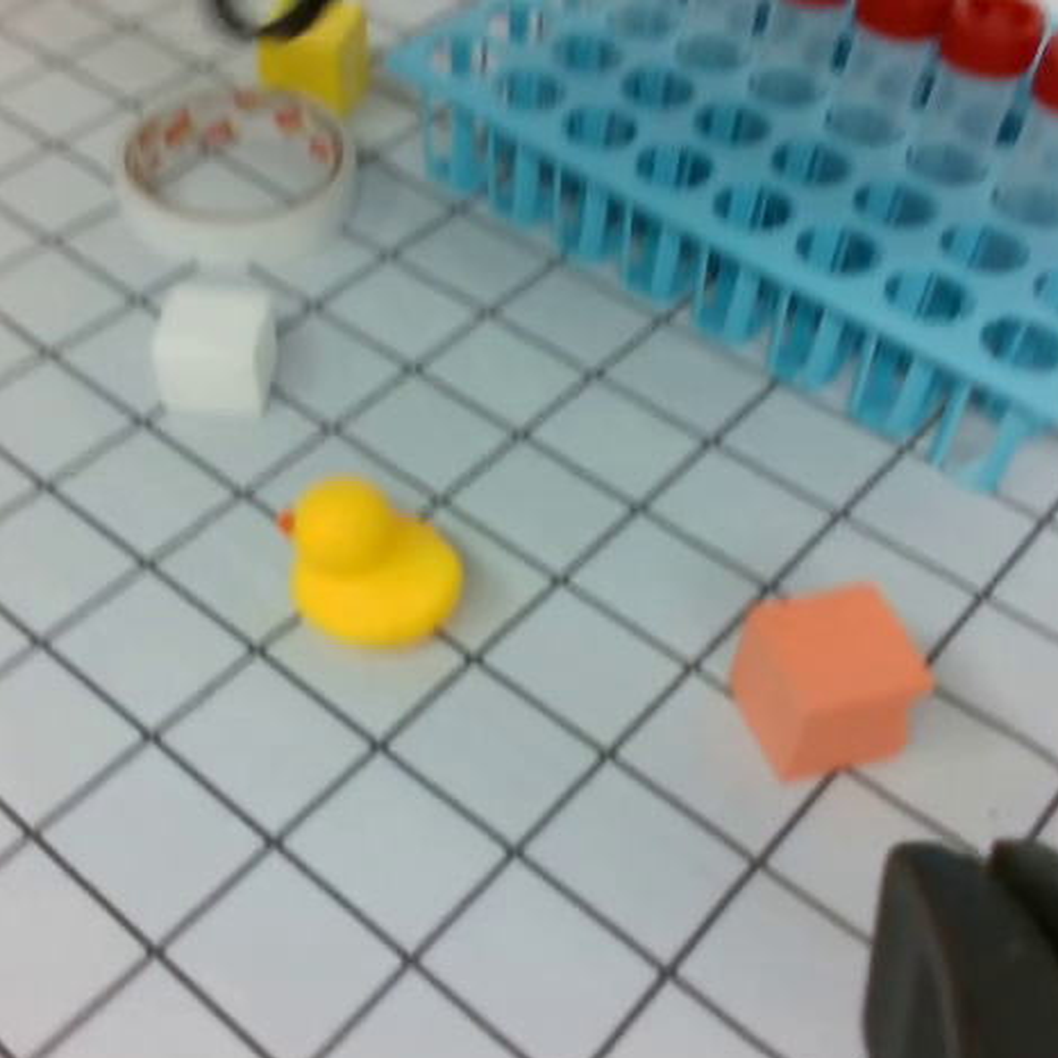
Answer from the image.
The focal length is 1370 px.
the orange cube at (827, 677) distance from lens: 13.7 in
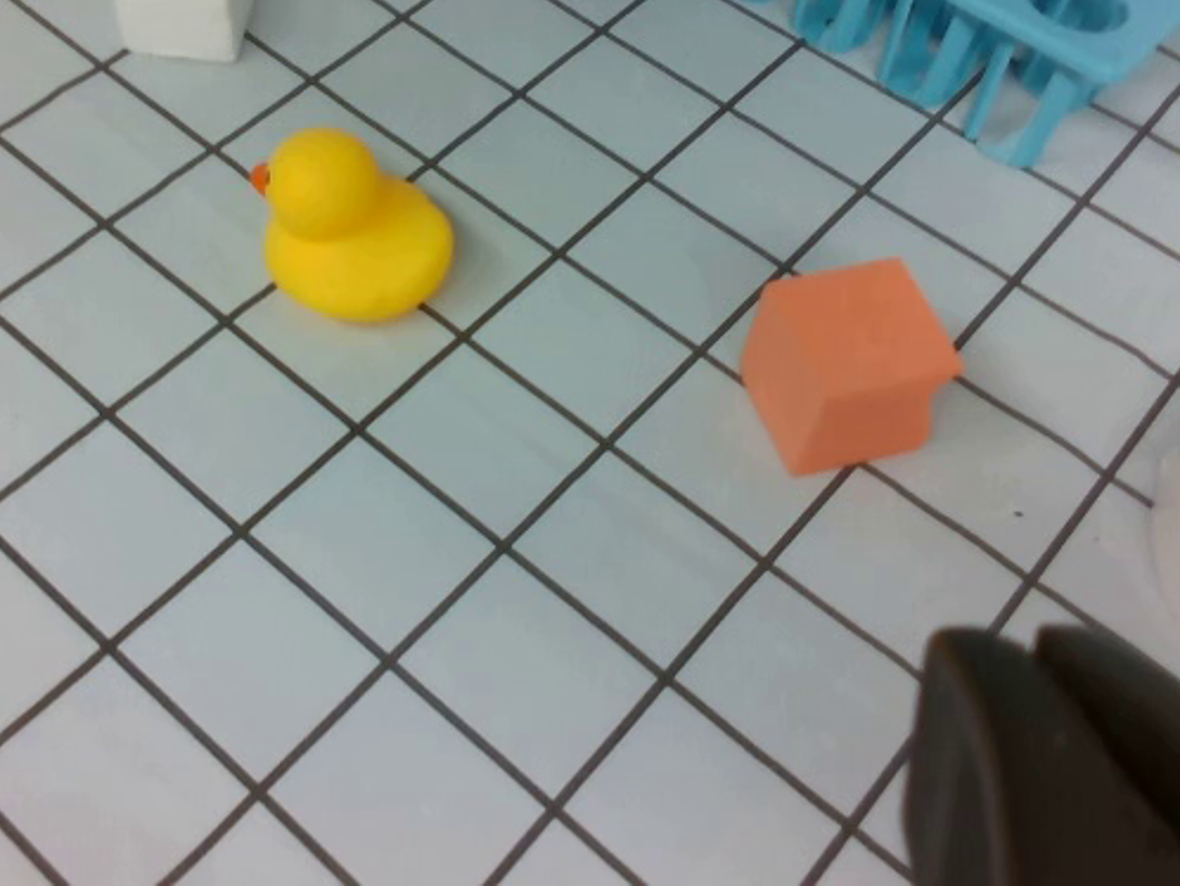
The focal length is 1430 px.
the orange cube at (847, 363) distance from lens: 13.1 in
